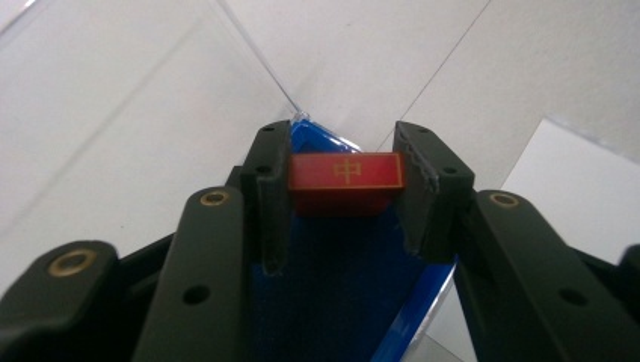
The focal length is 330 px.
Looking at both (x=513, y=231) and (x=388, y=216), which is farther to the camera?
(x=388, y=216)

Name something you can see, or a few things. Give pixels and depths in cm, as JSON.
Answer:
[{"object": "red tile", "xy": [346, 175], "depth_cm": 10.2}, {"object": "blue tray", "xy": [338, 287], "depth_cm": 11.9}]

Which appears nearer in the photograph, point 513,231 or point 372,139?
point 513,231

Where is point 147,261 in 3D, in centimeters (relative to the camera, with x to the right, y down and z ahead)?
(-3.8, 1.8, 7.2)

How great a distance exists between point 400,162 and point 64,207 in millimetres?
162

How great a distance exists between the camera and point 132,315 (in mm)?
64

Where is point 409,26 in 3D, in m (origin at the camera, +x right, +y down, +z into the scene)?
(0.047, -0.081, 0.170)

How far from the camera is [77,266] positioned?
5.8 centimetres

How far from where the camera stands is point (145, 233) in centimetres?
15.0

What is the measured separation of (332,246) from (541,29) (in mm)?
149

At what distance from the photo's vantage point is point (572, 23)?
0.525 ft

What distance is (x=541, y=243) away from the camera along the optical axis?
0.064m

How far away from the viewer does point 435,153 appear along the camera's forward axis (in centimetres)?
9.1

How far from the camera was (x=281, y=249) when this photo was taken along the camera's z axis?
0.088 meters

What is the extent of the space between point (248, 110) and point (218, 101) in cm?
1.8

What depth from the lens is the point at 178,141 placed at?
0.164 metres

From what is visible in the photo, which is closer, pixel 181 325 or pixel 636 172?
pixel 181 325

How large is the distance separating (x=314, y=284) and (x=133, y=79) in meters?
0.150
